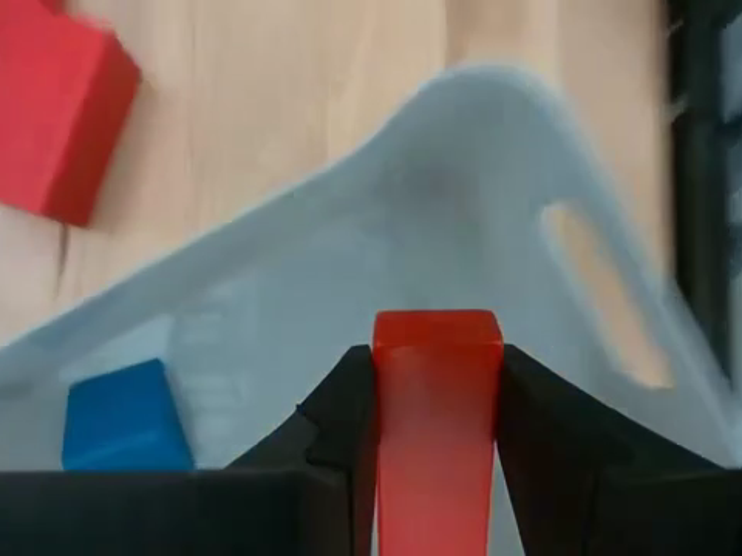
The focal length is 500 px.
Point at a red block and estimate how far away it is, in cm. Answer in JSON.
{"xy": [56, 93], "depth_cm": 15.8}
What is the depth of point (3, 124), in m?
0.155
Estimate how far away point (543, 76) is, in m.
0.225
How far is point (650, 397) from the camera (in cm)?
22.4
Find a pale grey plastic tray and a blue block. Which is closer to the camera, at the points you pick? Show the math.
Pale grey plastic tray: pixel (405, 230), depth ≈ 20.6 cm
Blue block: pixel (124, 434), depth ≈ 15.5 cm
Compare the depths: 15.5 < 20.6
Answer: blue block
